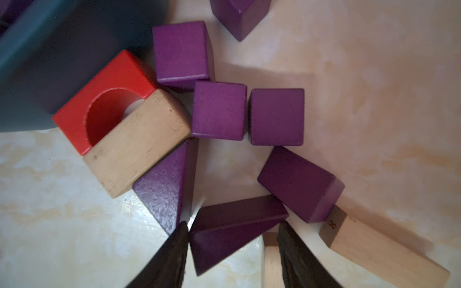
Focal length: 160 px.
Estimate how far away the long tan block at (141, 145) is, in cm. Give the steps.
True span ≈ 2.9 cm
Edges: (120, 121), (156, 162)
Span in the image = √((156 - 120)² + (162 - 121)²) = 55 px
Depth = focal length × true span / span in the image = 160 × 2.9 / 55 = 8.4 cm
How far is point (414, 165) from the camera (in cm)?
11.6
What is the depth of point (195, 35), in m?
0.088
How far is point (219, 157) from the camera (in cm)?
11.8
